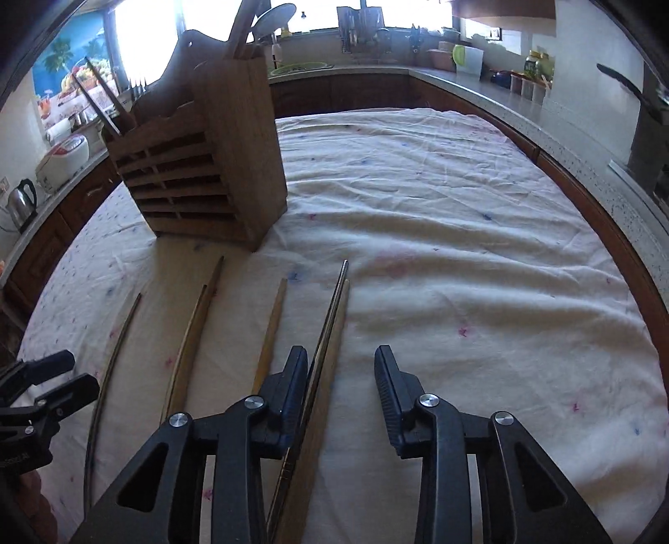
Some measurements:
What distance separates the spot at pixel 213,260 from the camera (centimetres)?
18.2
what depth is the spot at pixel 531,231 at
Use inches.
6.9
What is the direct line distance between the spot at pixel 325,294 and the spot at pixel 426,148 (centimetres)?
24.5
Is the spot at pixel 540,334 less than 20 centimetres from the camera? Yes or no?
Yes
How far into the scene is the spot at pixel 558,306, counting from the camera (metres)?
0.127
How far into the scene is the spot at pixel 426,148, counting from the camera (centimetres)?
27.5
